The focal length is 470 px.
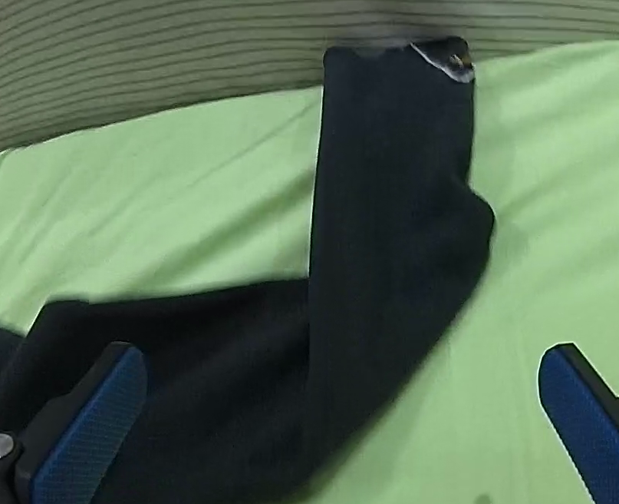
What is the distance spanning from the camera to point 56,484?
0.226ft

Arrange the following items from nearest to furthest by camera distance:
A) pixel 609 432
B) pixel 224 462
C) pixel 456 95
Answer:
1. pixel 609 432
2. pixel 224 462
3. pixel 456 95

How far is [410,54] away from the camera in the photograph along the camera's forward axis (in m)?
0.296

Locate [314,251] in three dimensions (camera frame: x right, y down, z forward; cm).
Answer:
(0.3, 0.0, 24.6)

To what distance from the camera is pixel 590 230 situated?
0.218 metres

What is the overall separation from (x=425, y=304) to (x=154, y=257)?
0.566ft

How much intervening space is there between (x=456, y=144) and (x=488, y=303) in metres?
0.094

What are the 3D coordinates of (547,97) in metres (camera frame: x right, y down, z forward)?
(0.153, -0.098, 0.267)

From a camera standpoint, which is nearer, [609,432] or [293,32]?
[609,432]

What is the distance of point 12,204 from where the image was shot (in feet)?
1.203

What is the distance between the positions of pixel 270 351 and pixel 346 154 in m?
0.119

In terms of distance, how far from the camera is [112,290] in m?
0.292

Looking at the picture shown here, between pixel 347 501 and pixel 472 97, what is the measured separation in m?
0.239

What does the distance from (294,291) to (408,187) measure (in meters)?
0.083

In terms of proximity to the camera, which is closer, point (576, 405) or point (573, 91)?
point (576, 405)

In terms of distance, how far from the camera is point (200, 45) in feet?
1.054

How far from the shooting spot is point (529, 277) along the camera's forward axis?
220 mm

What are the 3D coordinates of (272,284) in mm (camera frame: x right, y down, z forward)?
(-20, 18, 258)

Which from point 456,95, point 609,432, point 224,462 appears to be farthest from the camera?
point 456,95

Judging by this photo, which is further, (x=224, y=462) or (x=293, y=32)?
(x=293, y=32)

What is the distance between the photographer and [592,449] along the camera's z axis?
0.263 feet

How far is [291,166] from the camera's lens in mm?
303

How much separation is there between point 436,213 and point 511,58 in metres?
0.147
